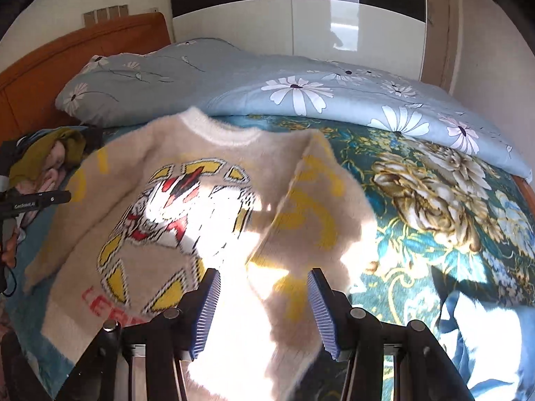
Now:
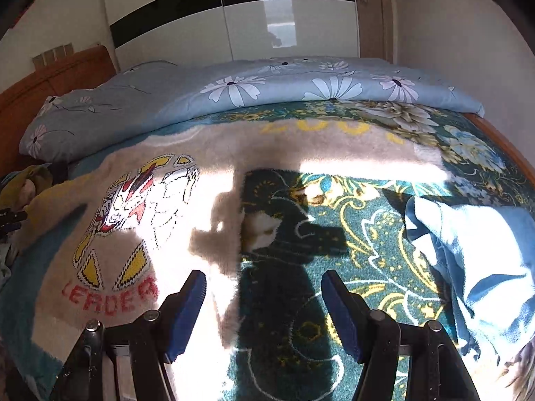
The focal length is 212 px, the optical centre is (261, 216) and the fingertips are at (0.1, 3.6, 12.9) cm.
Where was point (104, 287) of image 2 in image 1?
[131, 307]
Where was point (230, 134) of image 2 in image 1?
[294, 155]
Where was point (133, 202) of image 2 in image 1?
[174, 211]
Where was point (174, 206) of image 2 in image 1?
[222, 237]
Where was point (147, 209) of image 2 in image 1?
[189, 229]
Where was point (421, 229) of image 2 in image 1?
[452, 322]
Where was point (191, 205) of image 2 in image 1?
[242, 243]
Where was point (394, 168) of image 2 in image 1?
[446, 239]
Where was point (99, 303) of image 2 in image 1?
[124, 322]
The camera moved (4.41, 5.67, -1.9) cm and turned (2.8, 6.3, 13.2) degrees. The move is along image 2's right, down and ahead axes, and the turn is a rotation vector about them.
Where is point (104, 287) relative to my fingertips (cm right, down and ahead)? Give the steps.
In image 1: (131, 307)
Lens distortion: too large to triangulate
Depth by eye ≈ 17.3 cm
Right of the camera ≈ -17.0 cm
Down from the camera ≈ 7.6 cm
Offset = (right, down, depth) - fingertips = (-17.0, 7.6, 17.3) - (0.1, 3.6, 12.9) = (-17.1, 4.0, 4.4) cm
Would the fingertips close on that exact spot? no
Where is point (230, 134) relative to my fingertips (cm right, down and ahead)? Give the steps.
In image 1: (294, 155)
Lens distortion: too large to triangulate
Depth by eye ≈ 32.8 cm
Right of the camera ≈ -5.2 cm
Down from the camera ≈ -13.5 cm
Offset = (right, down, depth) - fingertips = (-5.2, -13.5, 32.8) - (0.1, 3.6, 12.9) = (-5.3, -17.1, 19.9) cm
Would the fingertips close on that exact spot? no
